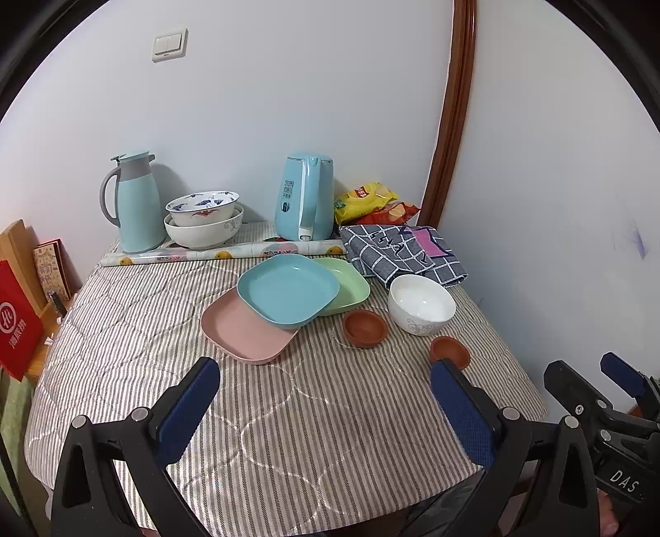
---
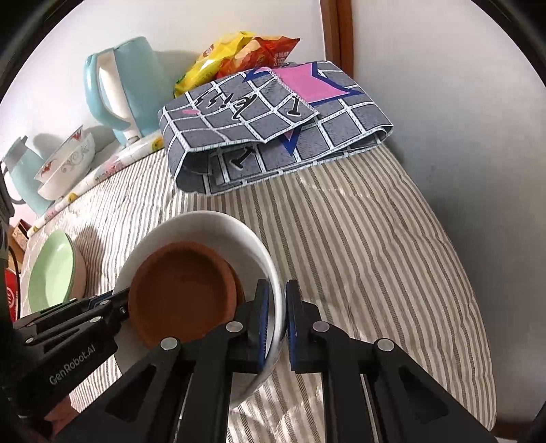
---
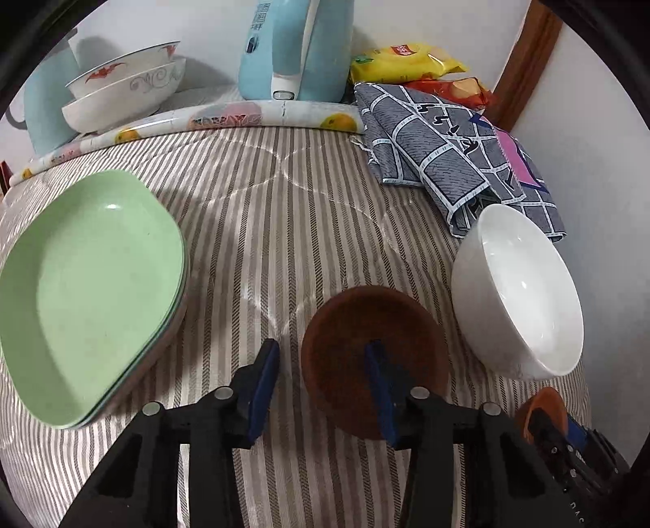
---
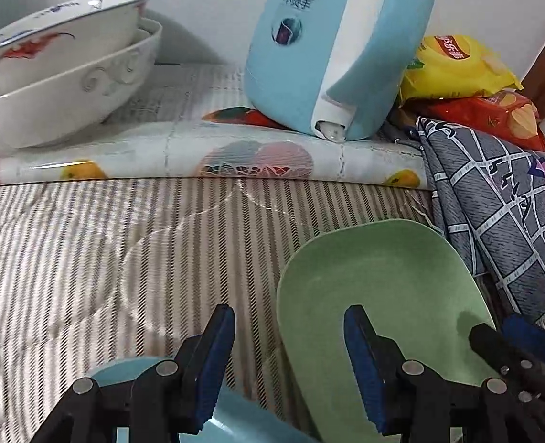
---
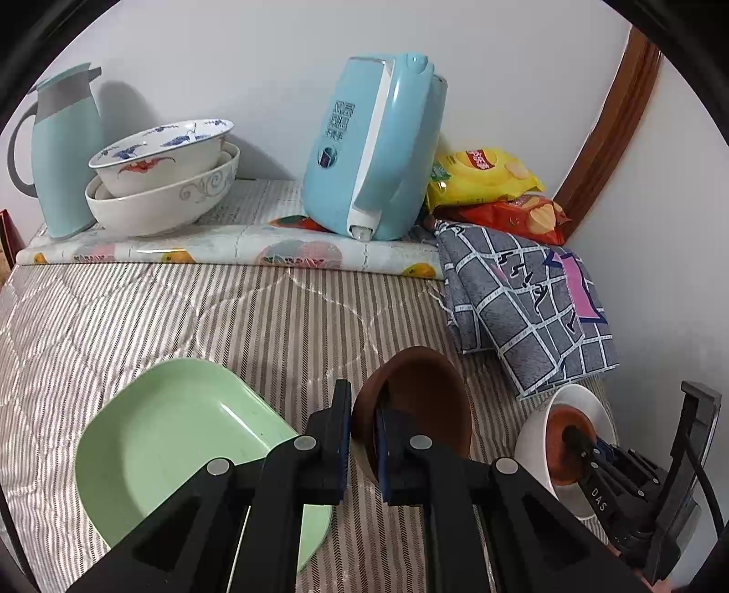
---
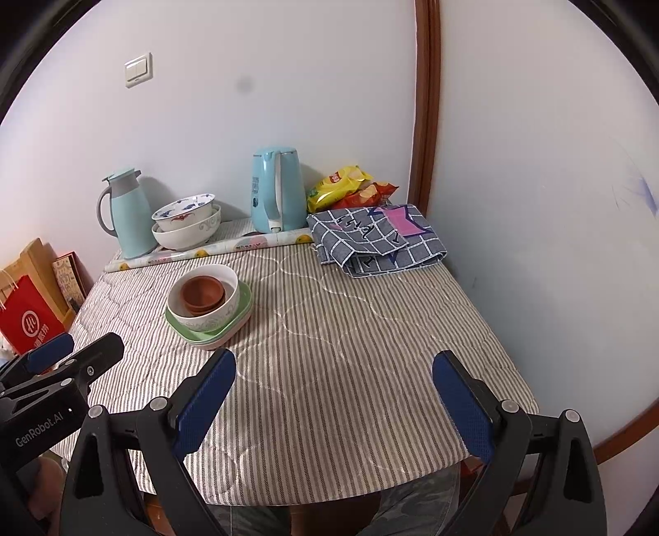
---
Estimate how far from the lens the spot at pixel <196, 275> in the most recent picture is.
38.5 cm.
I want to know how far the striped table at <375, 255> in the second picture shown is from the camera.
16.0 cm.
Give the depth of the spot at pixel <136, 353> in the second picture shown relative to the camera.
9.5 cm.
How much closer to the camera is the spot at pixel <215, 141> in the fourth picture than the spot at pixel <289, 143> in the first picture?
39.3 cm.
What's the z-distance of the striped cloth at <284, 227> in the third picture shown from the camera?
16.5 cm.
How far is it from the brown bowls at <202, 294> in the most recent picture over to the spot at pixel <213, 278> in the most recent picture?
3.3 cm.
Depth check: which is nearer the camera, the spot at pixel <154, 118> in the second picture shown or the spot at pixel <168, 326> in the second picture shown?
The spot at pixel <168, 326> in the second picture shown.
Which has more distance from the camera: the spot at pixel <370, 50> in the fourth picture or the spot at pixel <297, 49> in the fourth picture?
The spot at pixel <297, 49> in the fourth picture.
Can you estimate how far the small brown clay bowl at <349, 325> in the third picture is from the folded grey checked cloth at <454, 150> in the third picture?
15.2 cm.
